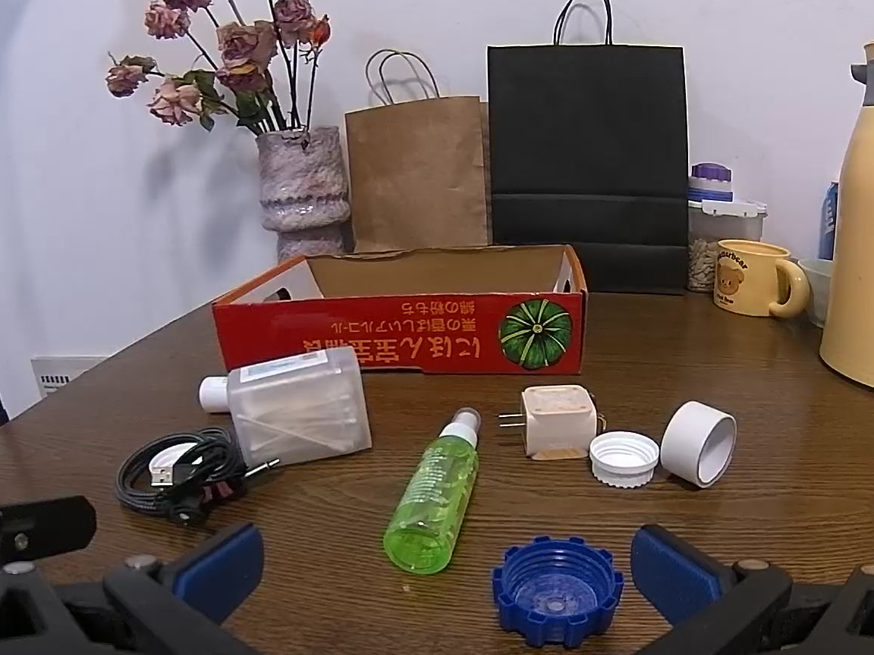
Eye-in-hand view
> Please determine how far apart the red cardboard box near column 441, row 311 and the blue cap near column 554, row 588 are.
About 27.5 cm
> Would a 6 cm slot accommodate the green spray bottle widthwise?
Yes
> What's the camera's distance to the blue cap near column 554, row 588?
About 22.4 cm
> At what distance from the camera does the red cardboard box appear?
About 45.0 cm
